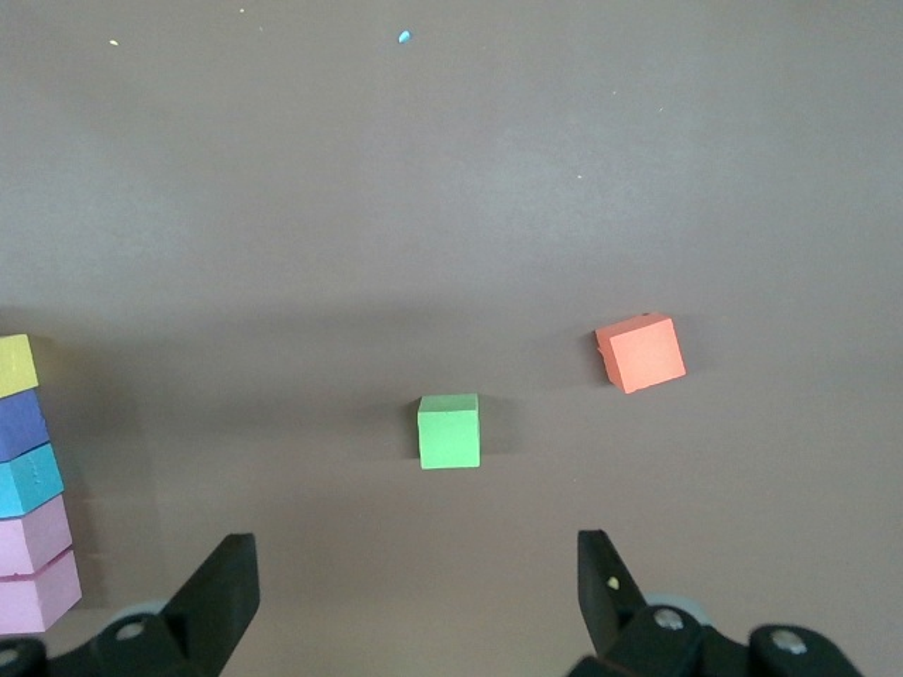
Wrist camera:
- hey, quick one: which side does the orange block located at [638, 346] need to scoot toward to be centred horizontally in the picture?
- left
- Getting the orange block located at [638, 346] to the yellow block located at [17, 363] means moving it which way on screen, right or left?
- left
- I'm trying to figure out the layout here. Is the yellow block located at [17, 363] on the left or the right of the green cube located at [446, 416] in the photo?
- left
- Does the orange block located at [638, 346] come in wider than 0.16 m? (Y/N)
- N
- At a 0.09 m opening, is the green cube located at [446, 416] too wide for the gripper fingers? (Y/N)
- N
